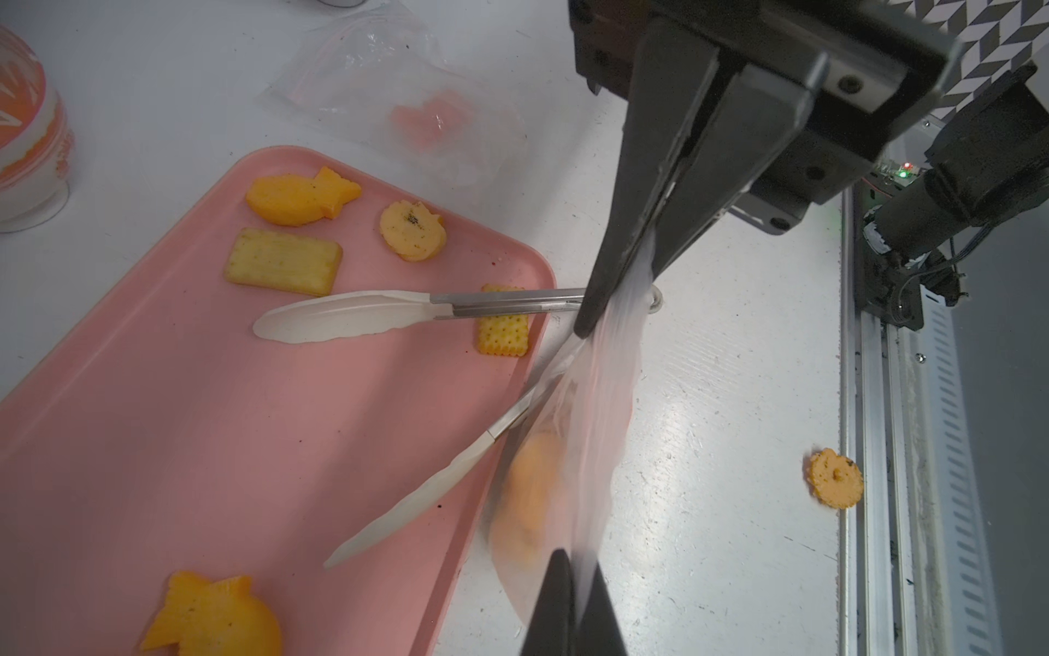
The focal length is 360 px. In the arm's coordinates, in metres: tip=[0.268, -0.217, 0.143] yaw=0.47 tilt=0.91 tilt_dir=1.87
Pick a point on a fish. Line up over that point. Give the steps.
Fish: pixel (300, 195)
Spot straight below the gripper: (509, 542)
Gap right in the image ≈ -0.149 m
Gap up in the image ≈ 0.193 m
Image right, in the arm's axes = (cos(yaw), sin(yaw)) = (cos(0.47), sin(0.47)) = (0.892, 0.453)
Image up, in the arm's axes = (-sin(yaw), cos(yaw)) = (-0.453, 0.892)
Move = gap right · image right + gap up · image up = -0.149 · (0.892, 0.453) + 0.193 · (-0.453, 0.892) = (-0.220, 0.105) m
Goal = tip + move = (0.268, -0.217) + (-0.220, 0.105) = (0.048, -0.112) m
Distance to move = √((-0.220)² + 0.105²) = 0.244 m
Lined up already (within 0.02 m)? 0.244 ≥ 0.02, so no
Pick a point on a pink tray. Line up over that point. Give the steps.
Pink tray: pixel (226, 425)
Spot straight below the gripper: (509, 542)
Gap right in the image ≈ -0.156 m
Gap up in the image ≈ 0.055 m
Image right, in the arm's axes = (cos(yaw), sin(yaw)) = (cos(0.47), sin(0.47)) = (0.892, 0.453)
Image up, in the arm's axes = (-sin(yaw), cos(yaw)) = (-0.453, 0.892)
Move = gap right · image right + gap up · image up = -0.156 · (0.892, 0.453) + 0.055 · (-0.453, 0.892) = (-0.164, -0.022) m
Goal = tip + move = (0.268, -0.217) + (-0.164, -0.022) = (0.104, -0.239) m
Distance to move = √((-0.164)² + (-0.022)²) = 0.165 m
Lined up already (within 0.02 m)? 0.165 ≥ 0.02, so no
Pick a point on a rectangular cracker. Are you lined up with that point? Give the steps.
Rectangular cracker: pixel (283, 263)
Spot straight below the gripper: (509, 542)
Gap right in the image ≈ -0.149 m
Gap up in the image ≈ 0.149 m
Image right, in the arm's axes = (cos(yaw), sin(yaw)) = (cos(0.47), sin(0.47)) = (0.892, 0.453)
Image up, in the arm's axes = (-sin(yaw), cos(yaw)) = (-0.453, 0.892)
Move = gap right · image right + gap up · image up = -0.149 · (0.892, 0.453) + 0.149 · (-0.453, 0.892) = (-0.200, 0.065) m
Goal = tip + move = (0.268, -0.217) + (-0.200, 0.065) = (0.068, -0.152) m
Distance to move = √((-0.200)² + 0.065²) = 0.210 m
Lined up (within 0.02 m)? 0.210 ≥ 0.02, so no
